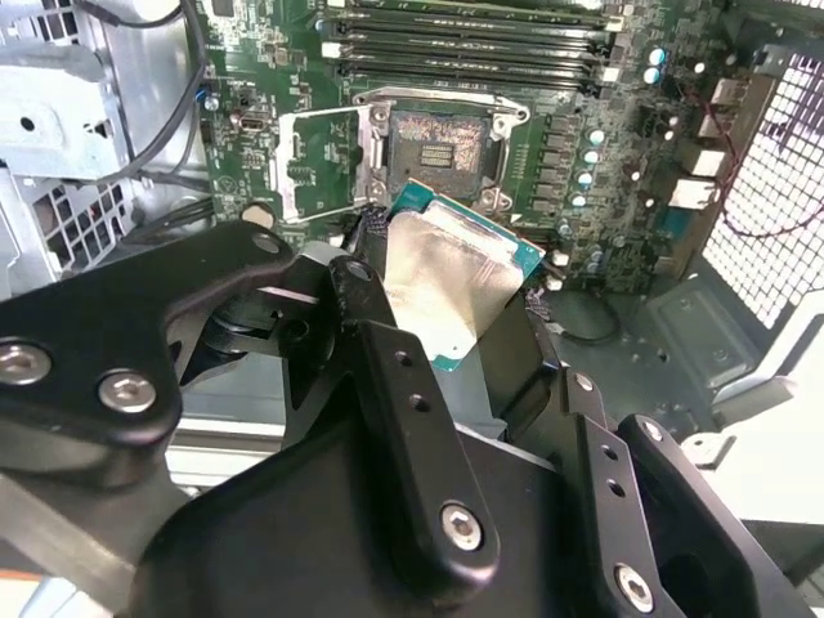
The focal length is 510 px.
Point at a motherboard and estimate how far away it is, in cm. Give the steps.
Position in the image: (542, 112)
Endpoints: (206, 146), (707, 146)
Span in pixels = 707 − 206 = 501 px
True span ≈ 29.3 cm
Distance = focal length × true span / span in pixels = 510 × 29.3 / 501 = 29.8 cm
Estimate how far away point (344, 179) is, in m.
0.323
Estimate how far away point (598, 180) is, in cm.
31.8
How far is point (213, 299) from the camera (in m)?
0.086
